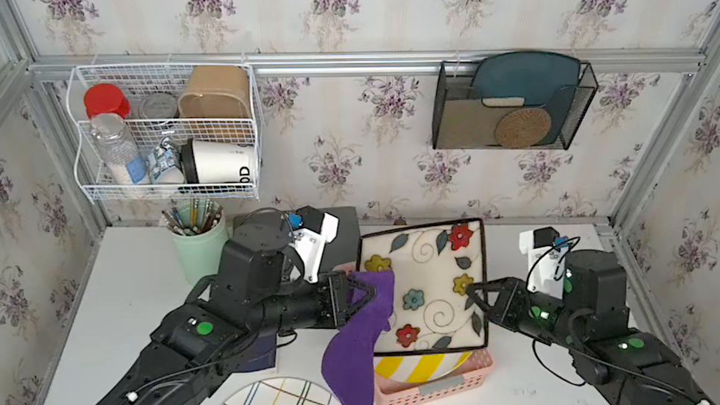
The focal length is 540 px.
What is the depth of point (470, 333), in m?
0.779
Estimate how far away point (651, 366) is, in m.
0.555
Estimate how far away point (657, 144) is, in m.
1.100
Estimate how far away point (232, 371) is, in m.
0.539
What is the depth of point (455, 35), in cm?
96.6
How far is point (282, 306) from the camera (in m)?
0.604
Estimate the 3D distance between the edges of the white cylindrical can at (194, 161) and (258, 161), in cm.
11.2
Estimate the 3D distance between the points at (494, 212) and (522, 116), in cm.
32.4
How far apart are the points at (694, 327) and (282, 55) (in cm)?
92.7
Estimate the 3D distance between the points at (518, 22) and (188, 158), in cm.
61.7
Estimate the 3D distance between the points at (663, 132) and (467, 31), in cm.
45.7
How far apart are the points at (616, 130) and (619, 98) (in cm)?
7.1
